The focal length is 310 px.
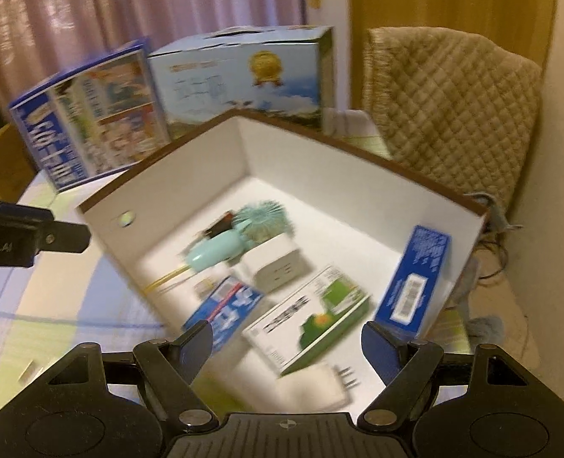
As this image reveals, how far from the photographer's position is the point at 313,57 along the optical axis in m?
0.365

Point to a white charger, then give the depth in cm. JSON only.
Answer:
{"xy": [322, 386], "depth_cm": 23.9}

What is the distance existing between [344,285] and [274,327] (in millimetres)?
78

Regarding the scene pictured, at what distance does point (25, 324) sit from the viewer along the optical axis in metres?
0.332

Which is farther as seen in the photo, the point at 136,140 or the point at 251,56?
the point at 136,140

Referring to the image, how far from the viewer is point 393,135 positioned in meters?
0.579

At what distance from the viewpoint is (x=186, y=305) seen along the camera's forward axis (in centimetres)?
32.4

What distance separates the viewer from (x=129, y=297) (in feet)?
1.162

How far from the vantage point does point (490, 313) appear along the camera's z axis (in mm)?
600

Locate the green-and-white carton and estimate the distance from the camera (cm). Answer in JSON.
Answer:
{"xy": [314, 318], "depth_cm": 27.9}

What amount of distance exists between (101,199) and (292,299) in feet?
0.784

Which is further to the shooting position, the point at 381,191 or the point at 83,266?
the point at 83,266

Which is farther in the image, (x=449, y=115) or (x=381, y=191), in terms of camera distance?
(x=449, y=115)

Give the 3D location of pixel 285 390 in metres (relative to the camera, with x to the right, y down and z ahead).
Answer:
(0.003, 0.134, 0.240)

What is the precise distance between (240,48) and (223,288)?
31.2 cm

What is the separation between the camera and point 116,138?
504 mm

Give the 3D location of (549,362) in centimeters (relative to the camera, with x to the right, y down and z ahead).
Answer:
(61.3, 29.2, 48.2)

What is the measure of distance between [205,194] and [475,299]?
0.629 meters

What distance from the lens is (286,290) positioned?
338mm
